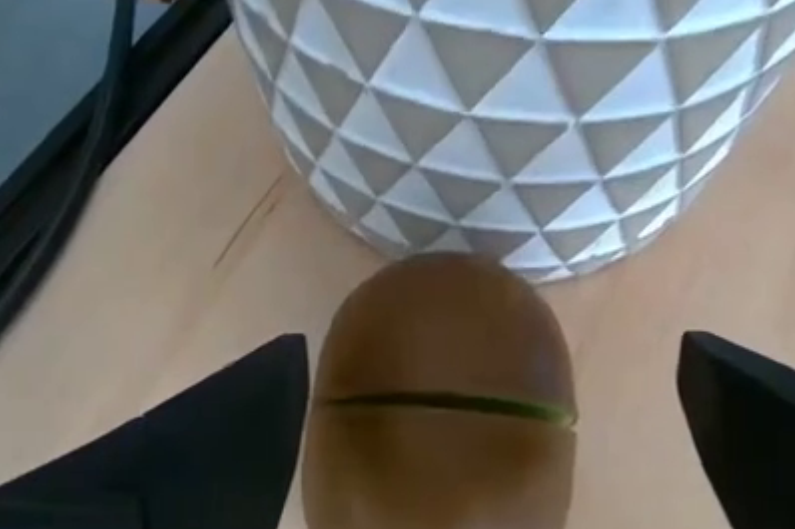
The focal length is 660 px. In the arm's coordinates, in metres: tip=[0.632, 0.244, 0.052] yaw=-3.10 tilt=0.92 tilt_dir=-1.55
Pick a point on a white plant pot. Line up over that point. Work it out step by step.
White plant pot: at (538, 50)
Where the gripper would land: (503, 368)
Gap right in the picture ≈ 0.002 m
Gap up in the picture ≈ 0.033 m
Picture right, in the arm's axes = (cos(yaw), sin(yaw)) = (cos(-3.10), sin(-3.10)) = (-0.999, -0.042)
Picture up, in the arm's axes = (-sin(yaw), cos(yaw)) = (0.042, -0.999)
Move = gap right × picture right + gap up × picture up = 0.002 × (-0.999, -0.042) + 0.033 × (0.042, -0.999) = (-0.001, -0.033) m
Goal = tip + move = (0.632, 0.244) + (-0.001, -0.033) = (0.631, 0.211) m
Distance to move = √((-0.001)² + (-0.033)²) = 0.033 m
Lined up already (within 0.02 m)? 0.033 ≥ 0.02, so no
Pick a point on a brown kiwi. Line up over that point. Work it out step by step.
Brown kiwi: at (438, 418)
Where the gripper would land: (503, 368)
Gap right in the picture ≈ -0.011 m
Gap up in the picture ≈ -0.009 m
Picture right, in the arm's axes = (cos(yaw), sin(yaw)) = (cos(-3.10), sin(-3.10)) = (-0.999, -0.042)
Picture up, in the arm's axes = (-sin(yaw), cos(yaw)) = (0.042, -0.999)
Move = gap right × picture right + gap up × picture up = -0.011 × (-0.999, -0.042) + (-0.009) × (0.042, -0.999) = (0.011, 0.009) m
Goal = tip + move = (0.632, 0.244) + (0.011, 0.009) = (0.643, 0.253) m
Distance to move = √(0.011² + 0.009²) = 0.014 m
Lined up already (within 0.02 m)? 0.014 < 0.02, so yes
